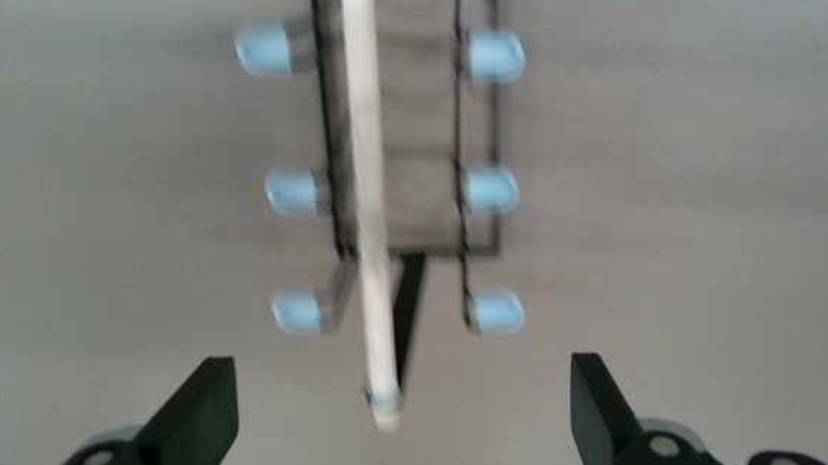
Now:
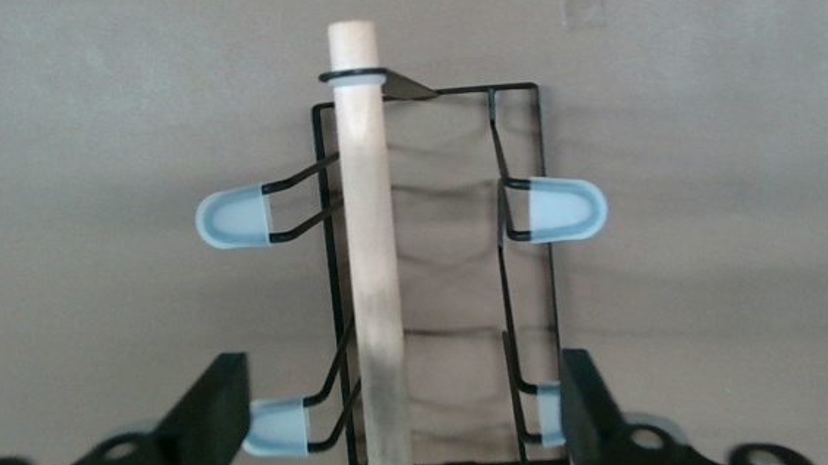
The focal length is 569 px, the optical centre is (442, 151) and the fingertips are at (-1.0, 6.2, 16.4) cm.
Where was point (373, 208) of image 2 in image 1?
[365, 60]
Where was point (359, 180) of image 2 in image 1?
[355, 38]
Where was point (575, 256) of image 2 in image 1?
[516, 100]
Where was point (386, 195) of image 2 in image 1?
[375, 49]
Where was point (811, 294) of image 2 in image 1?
[691, 138]
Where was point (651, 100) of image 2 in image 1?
out of view
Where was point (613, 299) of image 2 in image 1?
[542, 132]
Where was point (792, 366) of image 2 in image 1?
[670, 190]
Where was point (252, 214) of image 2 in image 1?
[277, 53]
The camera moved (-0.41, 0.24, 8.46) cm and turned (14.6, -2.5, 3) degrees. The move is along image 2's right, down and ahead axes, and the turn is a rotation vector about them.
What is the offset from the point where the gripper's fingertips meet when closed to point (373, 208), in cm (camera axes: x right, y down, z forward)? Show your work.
Same point in image 1: (365, 60)
Lens distortion: too large to triangulate
Depth ≈ 15.4 cm
Right of the camera = (x - centre x) × depth / focal length = (373 - 442) × 15.4 / 569 = -1.9 cm
Down from the camera = (y - centre y) × depth / focal length = (208 - 151) × 15.4 / 569 = 1.5 cm
From the fingertips = (right, down, depth) - fingertips = (-1.9, 1.5, 15.4) - (-1.0, 6.2, 16.4) = (-0.9, -4.7, -1.0) cm
Between the fingers? no
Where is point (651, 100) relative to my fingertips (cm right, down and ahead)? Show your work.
Same point in image 1: out of view, so can't triangulate
Depth ≈ 31.7 cm
Right of the camera = (x - centre x) × depth / focal length = (651 - 442) × 31.7 / 569 = 11.6 cm
Down from the camera = (y - centre y) × depth / focal length = (100 - 151) × 31.7 / 569 = -2.8 cm
From the fingertips = (right, down, depth) - fingertips = (11.6, -2.8, 31.7) - (-1.0, 6.2, 16.4) = (12.6, -9.0, 15.3) cm
Between the fingers? no
